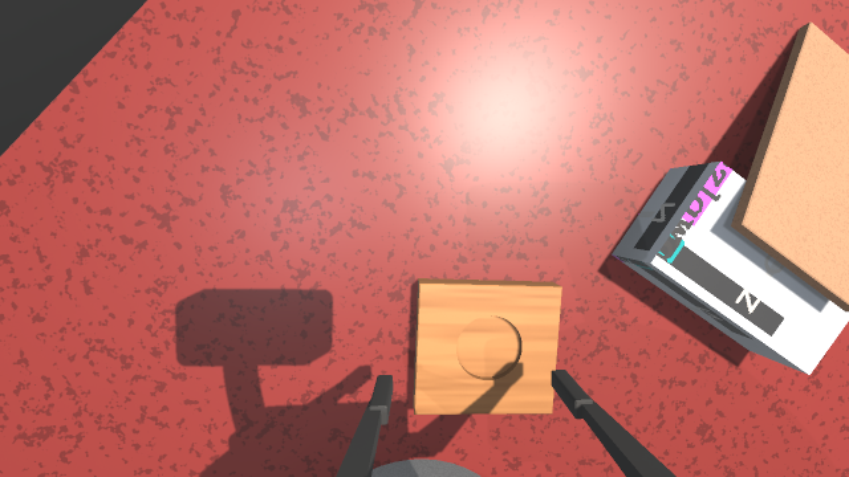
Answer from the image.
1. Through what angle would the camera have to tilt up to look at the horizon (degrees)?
83
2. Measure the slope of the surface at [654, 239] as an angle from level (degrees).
90
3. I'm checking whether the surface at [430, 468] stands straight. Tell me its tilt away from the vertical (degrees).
3
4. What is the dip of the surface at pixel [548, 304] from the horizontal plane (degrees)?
0
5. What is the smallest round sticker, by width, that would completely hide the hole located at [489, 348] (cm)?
3
